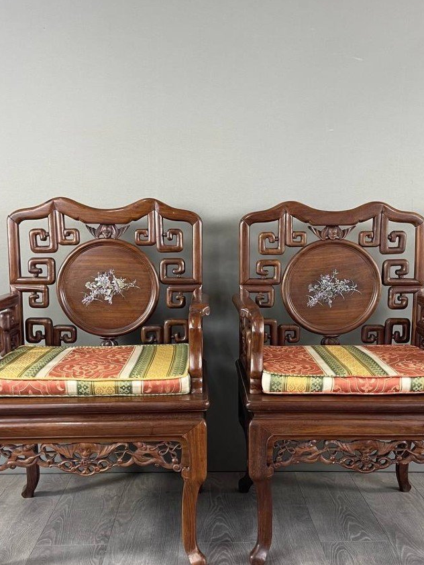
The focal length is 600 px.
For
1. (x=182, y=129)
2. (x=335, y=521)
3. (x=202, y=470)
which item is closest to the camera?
(x=202, y=470)

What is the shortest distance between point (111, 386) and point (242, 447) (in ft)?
3.01

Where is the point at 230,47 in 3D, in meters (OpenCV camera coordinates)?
(0.07, -0.86, 2.25)

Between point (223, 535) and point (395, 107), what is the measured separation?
1.65 metres

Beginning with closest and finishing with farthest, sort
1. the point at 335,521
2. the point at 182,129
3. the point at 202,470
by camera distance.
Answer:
the point at 202,470, the point at 335,521, the point at 182,129

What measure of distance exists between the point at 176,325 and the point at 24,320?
576 millimetres

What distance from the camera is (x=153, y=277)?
7.00ft

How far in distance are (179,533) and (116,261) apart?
949mm

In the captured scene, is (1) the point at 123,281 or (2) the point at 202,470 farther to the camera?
(1) the point at 123,281

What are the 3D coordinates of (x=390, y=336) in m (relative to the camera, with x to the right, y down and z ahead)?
(0.65, 0.20, 2.15)

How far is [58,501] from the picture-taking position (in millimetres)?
2115

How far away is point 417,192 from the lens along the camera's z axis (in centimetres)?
228

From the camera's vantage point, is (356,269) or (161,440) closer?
(161,440)

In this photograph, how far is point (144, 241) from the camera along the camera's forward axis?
6.94 ft

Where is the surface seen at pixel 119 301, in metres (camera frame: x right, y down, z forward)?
(-0.33, 0.07, 2.14)

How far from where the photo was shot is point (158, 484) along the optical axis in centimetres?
225

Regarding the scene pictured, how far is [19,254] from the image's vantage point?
2093mm

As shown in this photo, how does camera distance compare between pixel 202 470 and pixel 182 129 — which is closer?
pixel 202 470

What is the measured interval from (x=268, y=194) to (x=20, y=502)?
4.75 ft

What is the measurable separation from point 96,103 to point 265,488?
1.50 meters

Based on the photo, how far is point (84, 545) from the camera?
1803 millimetres

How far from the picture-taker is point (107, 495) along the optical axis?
2.15m

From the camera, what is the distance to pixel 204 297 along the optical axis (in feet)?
6.66
